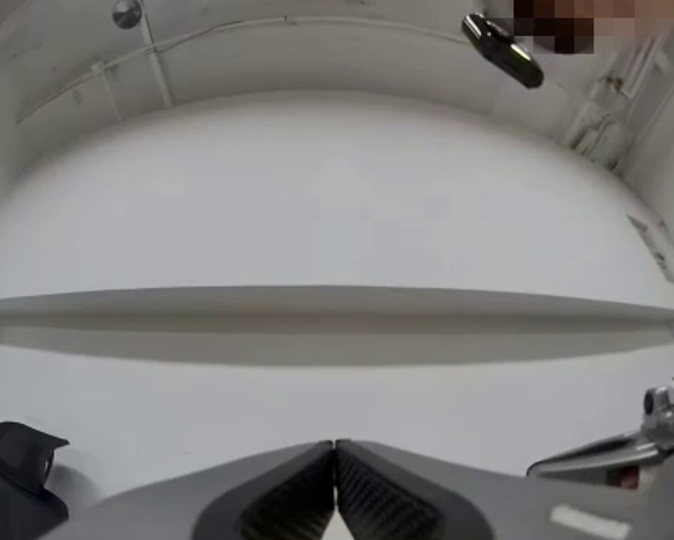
Taking depth into account, what's the distance between the surface at 216,136 and the surface at 305,228?
A. 0.35m B. 0.78m C. 0.52m
=> B
Work out how far the surface at 244,229 is from the camera's viewpoint.
A. 3.08m B. 0.66m C. 1.84m D. 1.10m
=> B
Taking depth into account, what's the distance between the surface at 378,131 and the surface at 359,102?
A. 0.61m B. 0.43m
=> B
Compute the depth of the surface at 378,131 in camera coordinates.
A. 1.10m B. 2.31m
=> A
